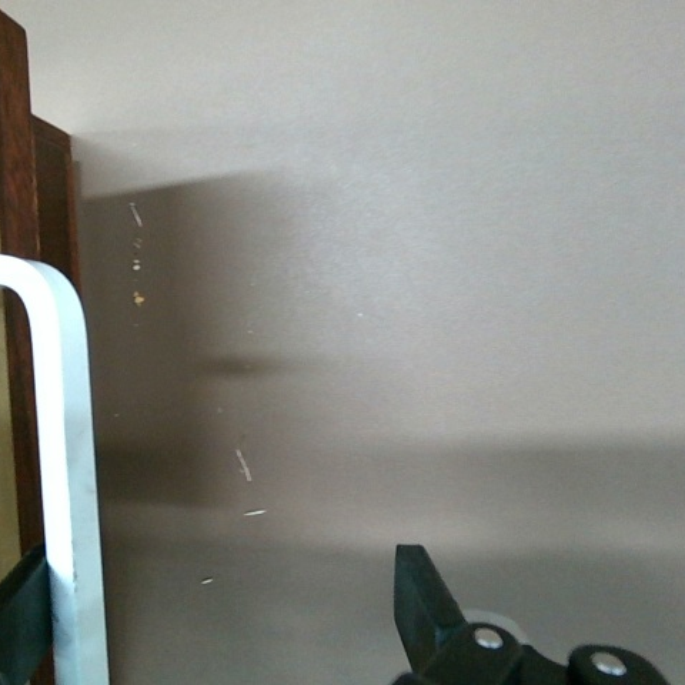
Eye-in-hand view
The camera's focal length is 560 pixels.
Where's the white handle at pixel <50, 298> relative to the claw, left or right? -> left
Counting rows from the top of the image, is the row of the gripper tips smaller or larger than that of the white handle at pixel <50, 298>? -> larger
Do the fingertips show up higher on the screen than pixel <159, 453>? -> no
